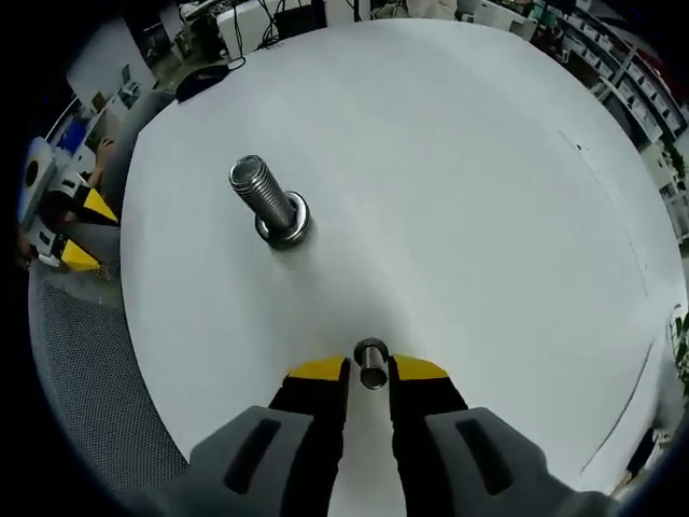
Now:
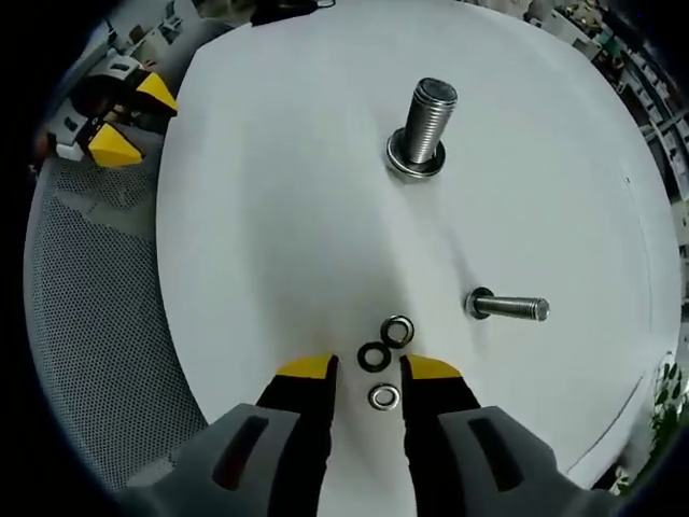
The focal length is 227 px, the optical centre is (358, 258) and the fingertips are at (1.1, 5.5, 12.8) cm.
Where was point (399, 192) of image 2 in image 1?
[279, 260]
